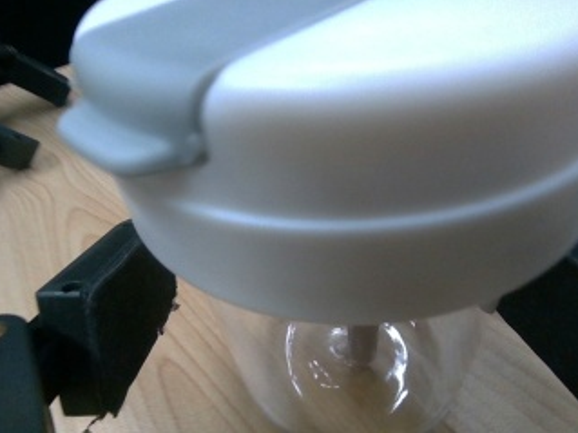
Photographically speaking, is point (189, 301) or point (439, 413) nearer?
point (439, 413)

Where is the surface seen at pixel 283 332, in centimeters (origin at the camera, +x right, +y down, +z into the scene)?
(-0.2, 4.3, 14.6)

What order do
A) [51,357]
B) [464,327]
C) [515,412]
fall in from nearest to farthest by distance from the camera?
[51,357] → [515,412] → [464,327]

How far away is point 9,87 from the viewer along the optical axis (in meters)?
0.37

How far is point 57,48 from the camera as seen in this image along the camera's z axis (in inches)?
18.90

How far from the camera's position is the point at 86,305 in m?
0.06

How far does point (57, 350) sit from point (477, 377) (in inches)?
4.73

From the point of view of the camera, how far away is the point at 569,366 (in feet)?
0.23

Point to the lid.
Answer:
[381,142]

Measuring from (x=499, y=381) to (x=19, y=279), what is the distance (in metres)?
0.20

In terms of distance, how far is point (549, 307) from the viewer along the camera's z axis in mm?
75

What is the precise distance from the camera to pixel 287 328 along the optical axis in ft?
0.48

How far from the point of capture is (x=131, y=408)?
0.429ft

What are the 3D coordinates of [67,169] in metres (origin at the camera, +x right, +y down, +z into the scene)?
(-0.139, -0.030, 0.247)

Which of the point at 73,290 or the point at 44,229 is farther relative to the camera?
the point at 44,229

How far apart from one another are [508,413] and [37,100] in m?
0.39

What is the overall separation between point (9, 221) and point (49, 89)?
14.9cm

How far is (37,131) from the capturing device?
293 millimetres
